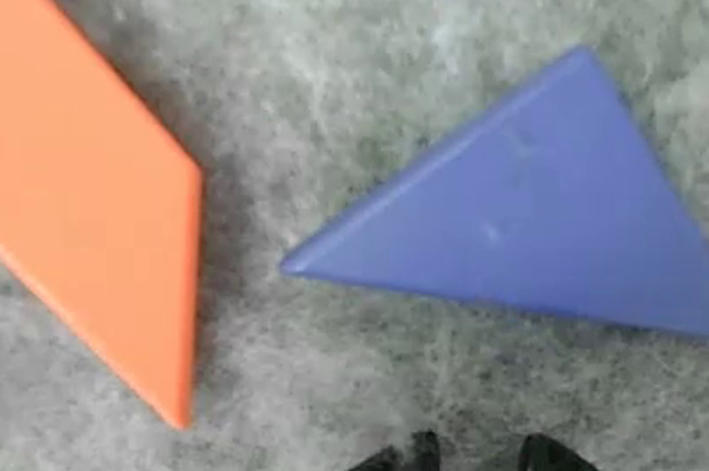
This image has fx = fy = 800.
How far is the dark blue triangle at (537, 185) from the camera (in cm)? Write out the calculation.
Real size ≈ 3.1 cm
Opposite edges: (519, 307), (557, 58)
Apparent size = √((557 - 519)² + (307 - 58)²) = 252 px
Distance = focal length × real size / apparent size = 800 × 3.1 / 252 = 9.8 cm
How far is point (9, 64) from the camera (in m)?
0.094
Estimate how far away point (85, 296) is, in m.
0.101
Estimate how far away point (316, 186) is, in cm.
11.1
